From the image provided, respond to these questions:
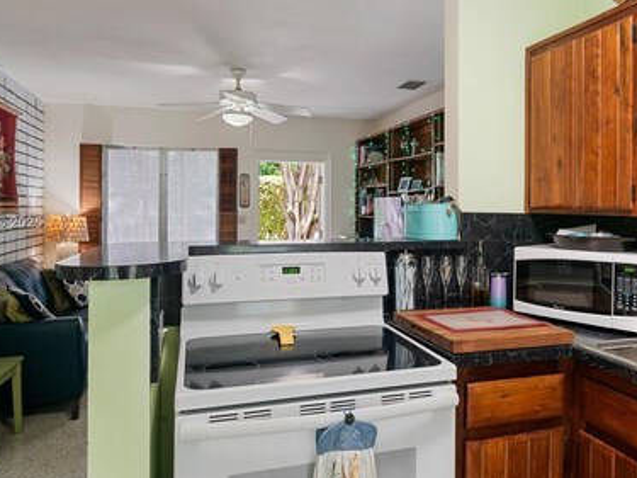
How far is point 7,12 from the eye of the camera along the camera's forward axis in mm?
3268

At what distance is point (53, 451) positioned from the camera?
10.1ft

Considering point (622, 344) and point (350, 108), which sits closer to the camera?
point (622, 344)

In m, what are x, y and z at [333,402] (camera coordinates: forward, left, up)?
(1.38, -0.05, -0.44)

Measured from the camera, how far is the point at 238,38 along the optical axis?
11.7 feet

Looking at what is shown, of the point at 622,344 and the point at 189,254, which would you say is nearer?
the point at 622,344

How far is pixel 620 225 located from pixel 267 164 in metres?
4.98

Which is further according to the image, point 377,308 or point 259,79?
point 259,79

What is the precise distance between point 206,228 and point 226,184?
1.96 feet

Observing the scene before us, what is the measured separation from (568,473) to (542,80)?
1.57m

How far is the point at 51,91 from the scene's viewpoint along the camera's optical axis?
17.6ft

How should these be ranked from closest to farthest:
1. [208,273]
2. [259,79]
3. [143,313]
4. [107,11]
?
[143,313] → [208,273] → [107,11] → [259,79]

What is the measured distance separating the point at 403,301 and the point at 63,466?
2134 mm

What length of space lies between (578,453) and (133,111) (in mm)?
5732

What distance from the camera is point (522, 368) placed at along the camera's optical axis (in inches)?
62.9

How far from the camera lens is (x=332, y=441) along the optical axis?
1357 millimetres

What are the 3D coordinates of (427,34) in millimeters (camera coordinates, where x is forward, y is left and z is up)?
(3426, -776, 1440)

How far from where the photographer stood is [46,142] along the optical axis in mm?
5741

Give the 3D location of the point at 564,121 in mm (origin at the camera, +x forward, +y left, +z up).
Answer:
(2001, -1043, 495)

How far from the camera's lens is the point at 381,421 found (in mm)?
1408

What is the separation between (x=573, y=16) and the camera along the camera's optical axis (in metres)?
2.31

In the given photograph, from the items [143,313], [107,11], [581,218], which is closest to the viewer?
[143,313]

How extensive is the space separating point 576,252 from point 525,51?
999 mm
